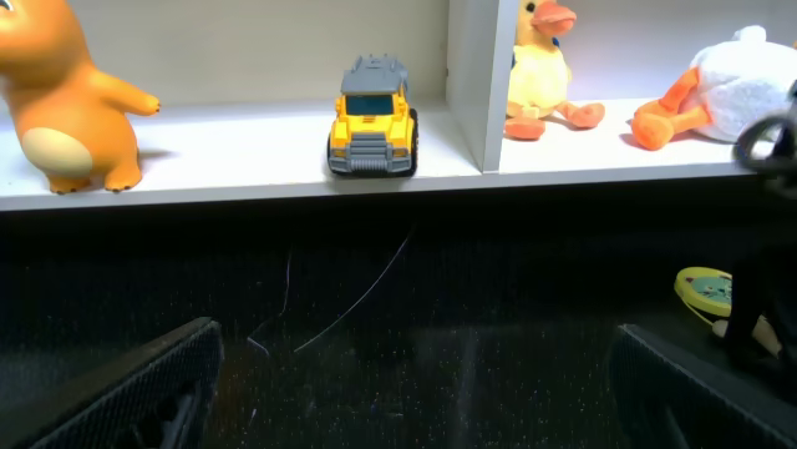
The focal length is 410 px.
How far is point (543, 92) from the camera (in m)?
0.344
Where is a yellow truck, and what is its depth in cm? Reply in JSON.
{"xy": [371, 144], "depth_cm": 26.5}
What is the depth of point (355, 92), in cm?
28.8
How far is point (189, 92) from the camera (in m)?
0.446
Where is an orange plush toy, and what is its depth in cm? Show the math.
Pixel: (70, 101)
Opposite edges: (80, 26), (80, 187)
Apparent size = 187 - 26 = 161 px
Real size ~ 10.6 cm
Depth = focal length * real size / apparent size = 410 * 10.6 / 161 = 27.0 cm
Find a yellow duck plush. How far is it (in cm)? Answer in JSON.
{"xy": [541, 76], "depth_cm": 34.0}
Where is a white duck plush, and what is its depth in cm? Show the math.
Pixel: (731, 87)
Opposite edges: (693, 59), (740, 133)
Apparent size = sqrt((740 - 693)**2 + (133 - 59)**2) = 88 px
Real size ~ 6.6 cm
Depth = focal length * real size / apparent size = 410 * 6.6 / 88 = 30.8 cm
